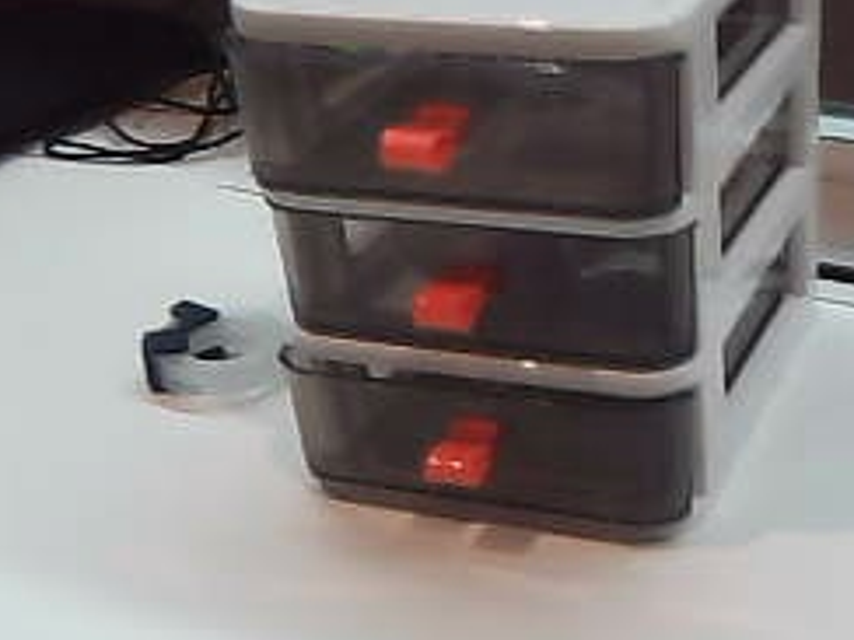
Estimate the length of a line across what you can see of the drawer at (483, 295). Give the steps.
Physical size ≈ 3.7 cm
Opposite edges: (480, 349), (487, 227)
Size in the image = √((487 - 480)² + (349 - 227)²) = 122 px
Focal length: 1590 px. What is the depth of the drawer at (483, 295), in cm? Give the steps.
Depth = focal length · physical size / size in the image = 1590 · 3.7 / 122 = 48.2 cm
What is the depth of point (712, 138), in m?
0.43
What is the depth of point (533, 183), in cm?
42.4
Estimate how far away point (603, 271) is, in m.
0.44
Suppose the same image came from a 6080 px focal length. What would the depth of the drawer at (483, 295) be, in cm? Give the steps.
Depth = focal length · physical size / size in the image = 6080 · 3.7 / 122 = 184.4 cm
